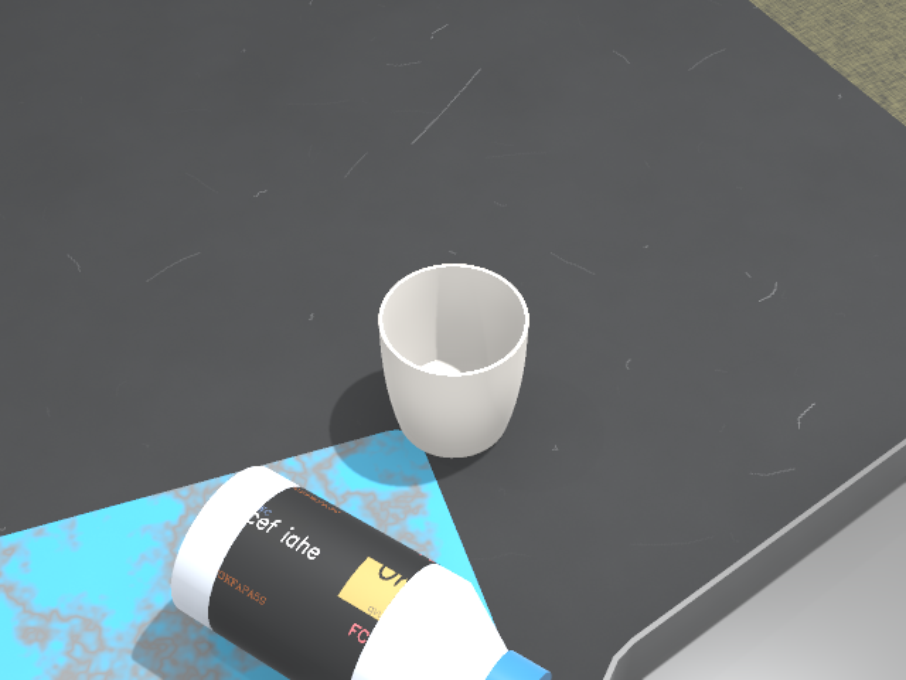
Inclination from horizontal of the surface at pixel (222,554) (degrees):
32
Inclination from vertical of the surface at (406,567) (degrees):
63
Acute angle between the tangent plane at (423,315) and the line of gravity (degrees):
4
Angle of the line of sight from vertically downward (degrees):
41
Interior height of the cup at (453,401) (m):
0.047
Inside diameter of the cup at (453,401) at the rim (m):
0.049
